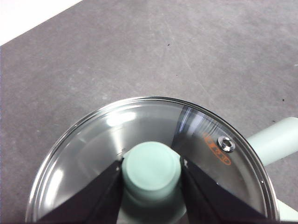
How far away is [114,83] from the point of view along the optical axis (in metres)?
0.389

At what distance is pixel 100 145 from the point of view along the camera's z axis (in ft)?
0.557

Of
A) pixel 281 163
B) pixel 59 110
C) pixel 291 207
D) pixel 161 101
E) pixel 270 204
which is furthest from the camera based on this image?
pixel 59 110

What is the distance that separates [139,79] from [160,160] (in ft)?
0.985

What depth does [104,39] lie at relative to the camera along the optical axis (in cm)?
46.1

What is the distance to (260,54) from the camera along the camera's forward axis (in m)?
0.430

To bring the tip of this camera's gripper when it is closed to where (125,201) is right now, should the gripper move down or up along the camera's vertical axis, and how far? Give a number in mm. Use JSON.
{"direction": "down", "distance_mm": 17}

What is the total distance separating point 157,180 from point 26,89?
1.205 feet

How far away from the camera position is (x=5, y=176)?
29.1 centimetres

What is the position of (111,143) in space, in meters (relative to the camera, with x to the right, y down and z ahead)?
(-0.034, 0.025, 0.172)

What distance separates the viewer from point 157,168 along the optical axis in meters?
0.106

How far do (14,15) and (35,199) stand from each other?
0.458 meters

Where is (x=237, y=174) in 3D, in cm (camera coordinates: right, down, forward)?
(6.1, 4.4, 15.2)

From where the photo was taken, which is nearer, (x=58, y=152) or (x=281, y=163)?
(x=58, y=152)

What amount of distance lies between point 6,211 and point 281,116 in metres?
0.418

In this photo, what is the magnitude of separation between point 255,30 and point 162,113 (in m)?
0.409

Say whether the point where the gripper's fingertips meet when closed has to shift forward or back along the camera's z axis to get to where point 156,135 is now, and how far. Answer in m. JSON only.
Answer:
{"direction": "forward", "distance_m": 0.056}

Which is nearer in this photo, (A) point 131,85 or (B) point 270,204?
(B) point 270,204

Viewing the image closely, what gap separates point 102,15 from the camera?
51.5 cm

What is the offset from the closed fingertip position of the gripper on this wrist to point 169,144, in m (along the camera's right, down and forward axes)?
(0.013, -0.003, 0.055)

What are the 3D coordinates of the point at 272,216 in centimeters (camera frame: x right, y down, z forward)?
(7.6, 6.7, 13.5)

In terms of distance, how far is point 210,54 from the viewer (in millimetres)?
431

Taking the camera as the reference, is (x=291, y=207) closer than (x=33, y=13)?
Yes

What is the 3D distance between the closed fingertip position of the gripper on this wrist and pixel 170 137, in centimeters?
5.8

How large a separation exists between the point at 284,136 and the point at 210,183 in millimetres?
142

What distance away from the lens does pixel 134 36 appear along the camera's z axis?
466 mm

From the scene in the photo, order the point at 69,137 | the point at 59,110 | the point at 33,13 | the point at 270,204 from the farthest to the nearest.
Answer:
the point at 33,13, the point at 59,110, the point at 69,137, the point at 270,204
